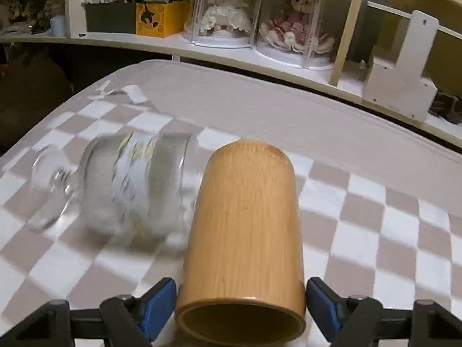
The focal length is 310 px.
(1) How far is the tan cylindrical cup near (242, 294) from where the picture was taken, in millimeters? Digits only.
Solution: 117
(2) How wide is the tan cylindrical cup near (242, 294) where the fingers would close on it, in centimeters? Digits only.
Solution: 5.5
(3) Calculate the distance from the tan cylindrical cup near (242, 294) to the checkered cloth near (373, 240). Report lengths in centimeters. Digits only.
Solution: 17.2
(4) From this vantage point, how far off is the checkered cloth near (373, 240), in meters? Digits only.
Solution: 0.247
